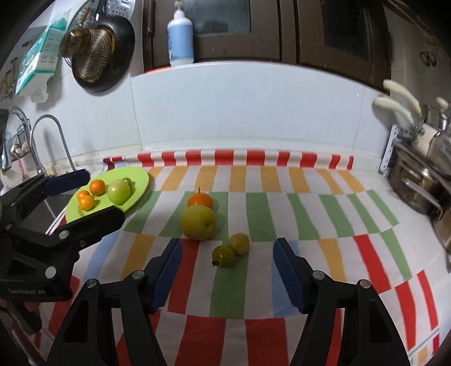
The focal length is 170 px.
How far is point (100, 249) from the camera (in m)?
0.212
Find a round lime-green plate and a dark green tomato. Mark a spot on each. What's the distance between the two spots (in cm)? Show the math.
Round lime-green plate: pixel (138, 176), depth ≈ 36.0 cm
Dark green tomato: pixel (224, 257), depth ≈ 19.2 cm
Difference in the image plane ≈ 23.2 cm
Depth difference = 36.0 - 19.2 = 16.8 cm
Distance = sqrt(difference in the image plane^2 + depth difference^2) = sqrt(23.2^2 + 16.8^2) = 28.6 cm
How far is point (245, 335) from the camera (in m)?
0.131
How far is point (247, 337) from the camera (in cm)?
12.8
